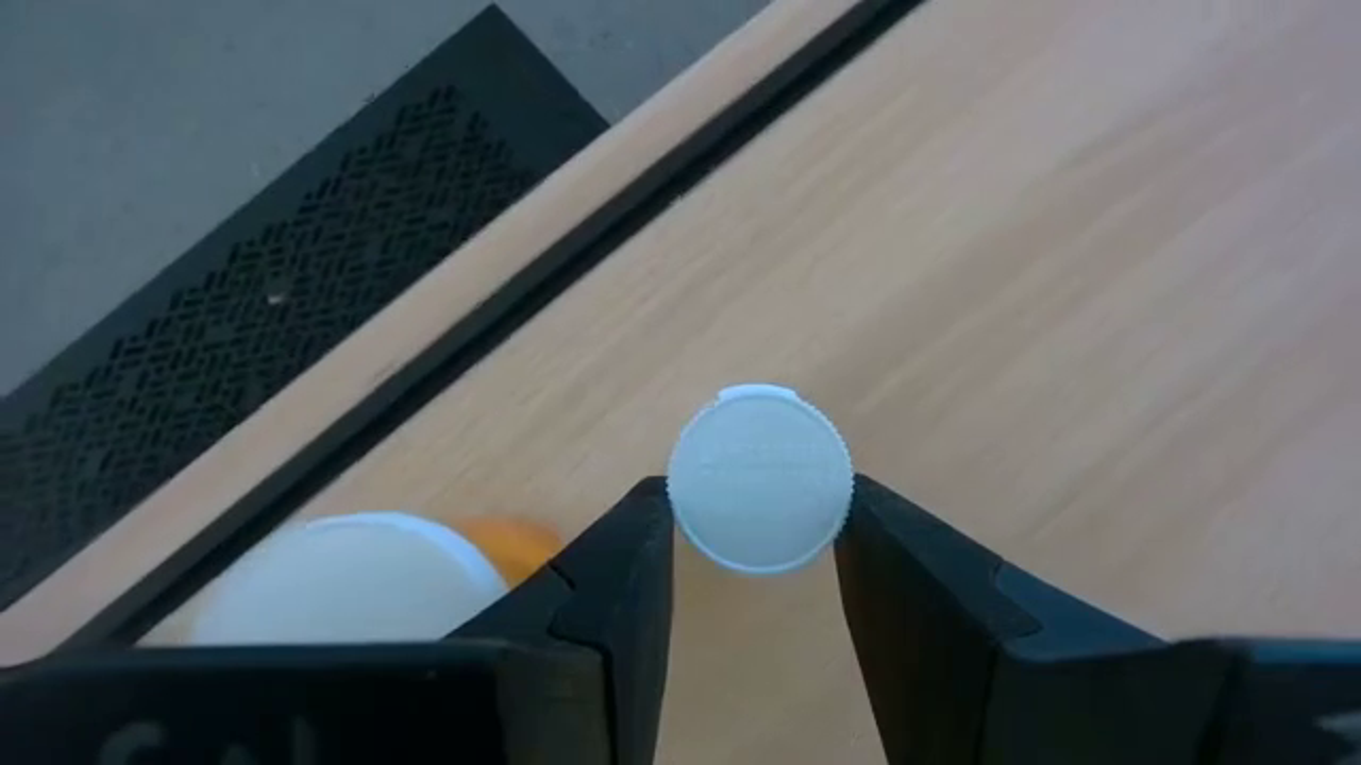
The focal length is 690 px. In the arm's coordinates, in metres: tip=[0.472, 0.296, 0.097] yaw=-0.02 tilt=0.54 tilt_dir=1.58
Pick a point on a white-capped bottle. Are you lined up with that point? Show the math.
White-capped bottle: pixel (760, 479)
Spot straight below the gripper: (751, 509)
Offset right in the picture: about 0.000 m
Offset up in the picture: about 0.004 m
Picture right, in the arm's axes = (cos(yaw), sin(yaw)) = (cos(-0.02), sin(-0.02)) = (1.000, -0.020)
Picture up, in the arm's axes = (-sin(yaw), cos(yaw)) = (0.020, 1.000)
Move = offset right * picture right + offset up * picture up = 0.000 * (1.000, -0.020) + 0.004 * (0.020, 1.000) = (0.000, 0.004) m
New position = tip + move = (0.472, 0.296) + (0.000, 0.004) = (0.472, 0.300) m
Length of the move = sqrt(0.000^2 + 0.004^2) = 0.004 m
Lined up (within 0.02 m)? 0.004 < 0.02, so yes
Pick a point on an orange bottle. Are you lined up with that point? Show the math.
Orange bottle: pixel (513, 551)
Spot straight below the gripper: (751, 509)
Offset right in the picture: about -0.045 m
Offset up in the picture: about -0.007 m
Picture right, in the arm's axes = (cos(yaw), sin(yaw)) = (cos(-0.02), sin(-0.02)) = (1.000, -0.020)
Picture up, in the arm's axes = (-sin(yaw), cos(yaw)) = (0.020, 1.000)
Move = offset right * picture right + offset up * picture up = -0.045 * (1.000, -0.020) + (-0.007) * (0.020, 1.000) = (-0.045, -0.006) m
New position = tip + move = (0.472, 0.296) + (-0.045, -0.006) = (0.427, 0.290) m
Length of the move = sqrt((-0.045)^2 + (-0.006)^2) = 0.045 m
Lined up (within 0.02 m)? 0.045 >= 0.02, so no
